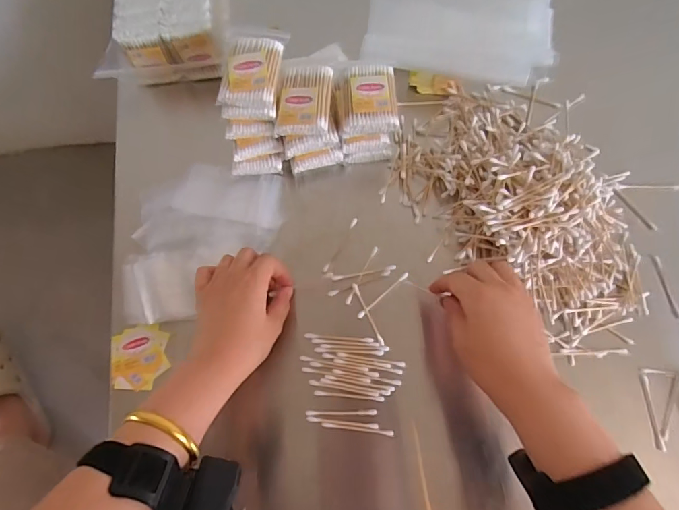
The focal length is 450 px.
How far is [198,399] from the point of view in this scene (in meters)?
0.36

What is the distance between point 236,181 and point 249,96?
109mm

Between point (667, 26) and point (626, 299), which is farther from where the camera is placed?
point (667, 26)

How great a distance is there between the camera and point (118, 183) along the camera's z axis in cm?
53.4

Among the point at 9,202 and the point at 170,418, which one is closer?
the point at 170,418

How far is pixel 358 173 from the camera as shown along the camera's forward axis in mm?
537

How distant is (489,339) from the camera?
349mm

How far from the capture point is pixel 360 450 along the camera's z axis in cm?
82.0

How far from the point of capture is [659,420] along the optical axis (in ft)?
1.48

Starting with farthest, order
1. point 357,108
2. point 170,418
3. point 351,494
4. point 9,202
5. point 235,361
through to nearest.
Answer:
1. point 9,202
2. point 351,494
3. point 357,108
4. point 235,361
5. point 170,418

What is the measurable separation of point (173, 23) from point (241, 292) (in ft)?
1.05

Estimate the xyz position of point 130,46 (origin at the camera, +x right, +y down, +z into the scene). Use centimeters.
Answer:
(-23.4, -23.2, 50.2)

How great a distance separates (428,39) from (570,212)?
26.9 cm

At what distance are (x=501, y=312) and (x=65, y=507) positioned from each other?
0.32m

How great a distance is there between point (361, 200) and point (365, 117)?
10.0 cm

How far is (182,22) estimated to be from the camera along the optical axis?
0.50m

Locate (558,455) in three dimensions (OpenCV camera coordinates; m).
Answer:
(0.147, 0.135, 0.302)

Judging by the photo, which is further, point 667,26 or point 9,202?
point 9,202

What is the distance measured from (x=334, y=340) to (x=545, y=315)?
225 mm

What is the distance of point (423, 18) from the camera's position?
55.1 cm

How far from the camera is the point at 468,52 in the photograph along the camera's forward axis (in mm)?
532

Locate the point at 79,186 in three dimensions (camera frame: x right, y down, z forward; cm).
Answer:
(-56.8, -15.0, 98.4)

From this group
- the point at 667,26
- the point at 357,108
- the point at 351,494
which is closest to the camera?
the point at 357,108
